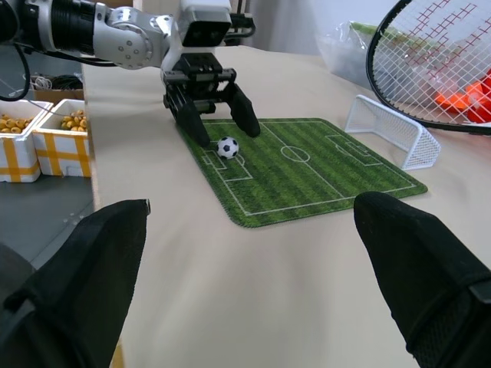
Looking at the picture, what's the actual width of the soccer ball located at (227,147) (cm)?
I'd estimate 2.3 cm.

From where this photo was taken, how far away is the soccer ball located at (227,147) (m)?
Maybe 0.313 m.

